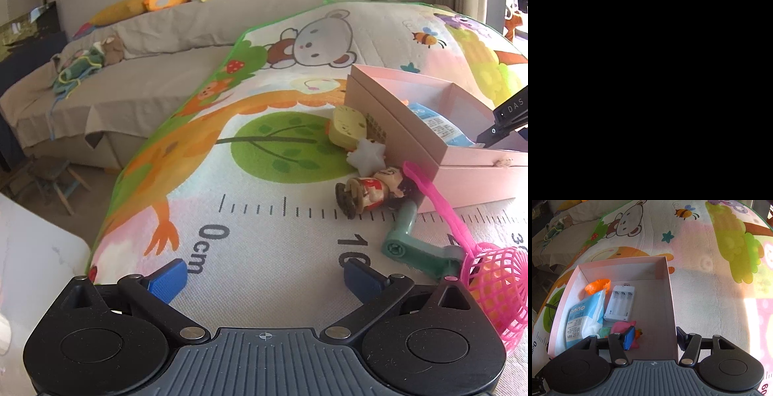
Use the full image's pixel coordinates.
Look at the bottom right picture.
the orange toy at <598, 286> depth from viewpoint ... 8.7 inches.
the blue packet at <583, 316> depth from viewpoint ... 6.2 inches.
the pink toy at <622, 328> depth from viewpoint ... 5.9 inches.
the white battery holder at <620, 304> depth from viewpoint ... 8.1 inches.
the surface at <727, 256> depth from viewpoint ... 9.2 inches.
